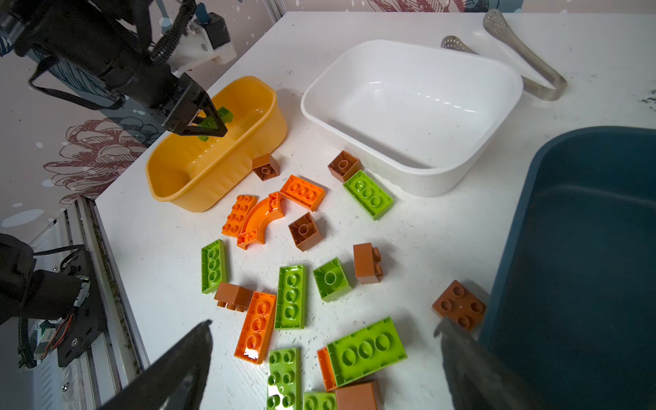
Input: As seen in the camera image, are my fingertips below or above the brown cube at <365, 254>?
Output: The fingertips appear below the brown cube at <365, 254> in the camera image.
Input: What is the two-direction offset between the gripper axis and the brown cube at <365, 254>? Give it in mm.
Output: The gripper should go 41 millimeters right and 63 millimeters down.
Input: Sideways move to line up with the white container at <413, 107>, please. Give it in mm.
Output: That's 132 millimeters right.
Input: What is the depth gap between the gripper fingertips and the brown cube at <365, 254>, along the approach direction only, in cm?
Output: Close to 12.4 centimeters.
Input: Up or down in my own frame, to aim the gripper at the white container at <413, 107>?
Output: Shift up.
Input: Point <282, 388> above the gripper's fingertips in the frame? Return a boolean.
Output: False.
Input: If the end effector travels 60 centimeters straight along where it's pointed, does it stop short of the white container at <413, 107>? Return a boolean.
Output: false
